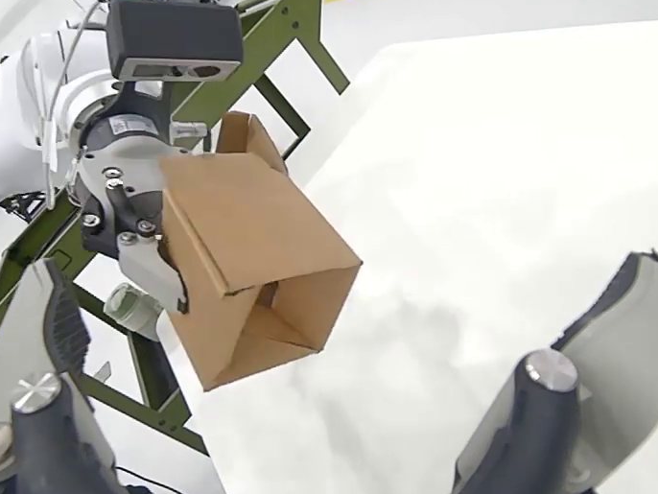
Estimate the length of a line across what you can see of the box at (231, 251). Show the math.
True span ~ 14.3 cm
Opposite edges: (166, 157), (304, 356)
Span in pixels = sqrt((304 - 166)**2 + (356 - 157)**2) = 242 px
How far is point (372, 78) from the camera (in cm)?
72.8
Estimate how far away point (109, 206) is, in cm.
26.0
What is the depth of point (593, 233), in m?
0.333
